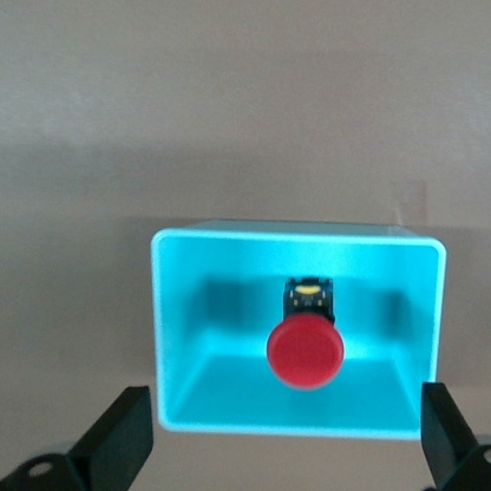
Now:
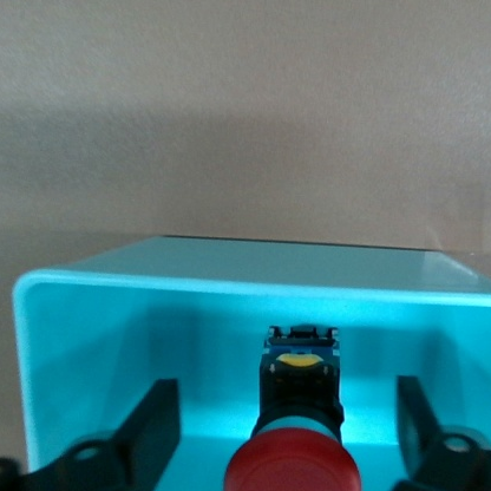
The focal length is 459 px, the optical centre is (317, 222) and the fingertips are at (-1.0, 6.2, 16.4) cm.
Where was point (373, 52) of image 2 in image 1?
[350, 99]
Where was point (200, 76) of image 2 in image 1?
[241, 116]
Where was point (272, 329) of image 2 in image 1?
[289, 279]
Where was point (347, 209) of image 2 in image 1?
[337, 199]
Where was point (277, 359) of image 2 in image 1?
[294, 289]
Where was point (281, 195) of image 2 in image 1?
[293, 191]
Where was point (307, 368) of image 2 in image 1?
[312, 294]
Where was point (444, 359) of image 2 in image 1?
[401, 306]
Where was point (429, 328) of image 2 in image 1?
[392, 289]
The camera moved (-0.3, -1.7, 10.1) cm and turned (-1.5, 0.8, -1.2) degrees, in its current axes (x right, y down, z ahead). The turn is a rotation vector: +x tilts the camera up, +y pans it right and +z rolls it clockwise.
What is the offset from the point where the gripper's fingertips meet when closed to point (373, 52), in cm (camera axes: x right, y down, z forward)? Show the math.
In image 1: (350, 99)
Lens distortion: small
Without the rotation = (350, 99) rotated by (1.5, -0.8, 1.2) degrees = (346, 87)
Parallax in y = 87 - 52 = 35 px
Pixels from centre = 87 - 222 = -135 px
Depth = (focal length * move down - pixels from centre * move ahead) / parallax = (459 * (-1.7) - (-135) * 10.1) / 35 = (-780.3 - (-1363.5)) / 35 = 583.2 / 35 = 16.7 cm
Right of the camera = (x - centre x) * depth / focal length = (373 - 317) * 16.7 / 459 = 2.0 cm
Down from the camera = (y - centre y) * depth / focal length = (52 - 222) * 16.7 / 459 = -6.2 cm
Offset = (right, down, depth) - fingertips = (2.0, -6.2, 16.7) - (-1.0, 6.2, 16.4) = (3.0, -12.4, 0.3) cm
Between the fingers? no
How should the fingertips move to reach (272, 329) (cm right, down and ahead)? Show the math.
In image 1: (289, 279)
Lens distortion: small
Without the rotation = (289, 279) rotated by (1.5, -0.8, 1.2) degrees = (282, 266)
Parallax in y = 266 - 329 = -63 px
Pixels from centre = 266 - 222 = 44 px
Depth = (focal length * move down - pixels from centre * move ahead) / parallax = (459 * (-1.7) - 44 * 10.1) / (-63) = (-780.3 - 444.4) / (-63) = -1224.7 / (-63) = 19.4 cm
Right of the camera = (x - centre x) * depth / focal length = (272 - 317) * 19.4 / 459 = -1.9 cm
Down from the camera = (y - centre y) * depth / focal length = (329 - 222) * 19.4 / 459 = 4.5 cm
Offset = (right, down, depth) - fingertips = (-1.9, 4.5, 19.4) - (-1.0, 6.2, 16.4) = (-0.9, -1.7, 3.0) cm
Between the fingers? no
